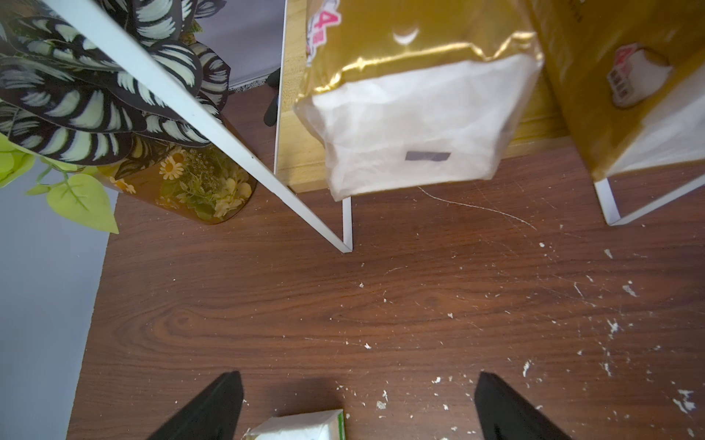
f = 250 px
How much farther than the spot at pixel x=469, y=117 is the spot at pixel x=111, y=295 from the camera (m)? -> 0.302m
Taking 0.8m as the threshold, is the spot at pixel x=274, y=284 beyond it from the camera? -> no
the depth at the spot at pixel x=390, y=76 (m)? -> 0.077m
